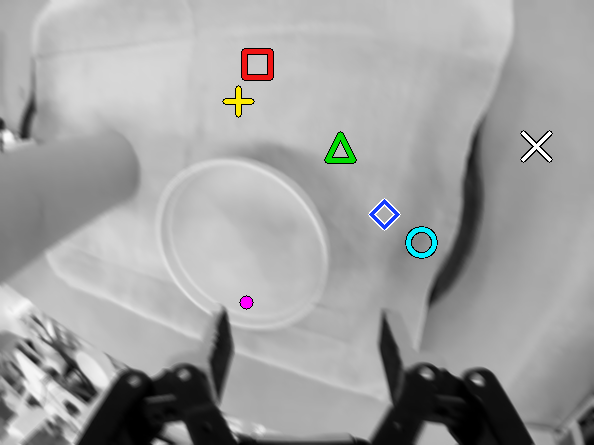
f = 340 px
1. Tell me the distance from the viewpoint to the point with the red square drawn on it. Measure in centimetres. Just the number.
20.3
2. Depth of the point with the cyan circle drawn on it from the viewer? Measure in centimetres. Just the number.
21.5
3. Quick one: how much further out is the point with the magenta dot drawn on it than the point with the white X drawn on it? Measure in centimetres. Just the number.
5.7
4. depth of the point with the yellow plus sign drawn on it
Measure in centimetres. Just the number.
21.7
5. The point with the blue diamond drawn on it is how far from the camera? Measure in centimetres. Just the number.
21.9
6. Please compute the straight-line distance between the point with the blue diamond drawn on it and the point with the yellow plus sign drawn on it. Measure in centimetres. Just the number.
12.5
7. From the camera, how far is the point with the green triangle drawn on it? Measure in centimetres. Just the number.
21.1
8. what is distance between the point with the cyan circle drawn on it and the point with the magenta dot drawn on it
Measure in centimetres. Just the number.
12.8
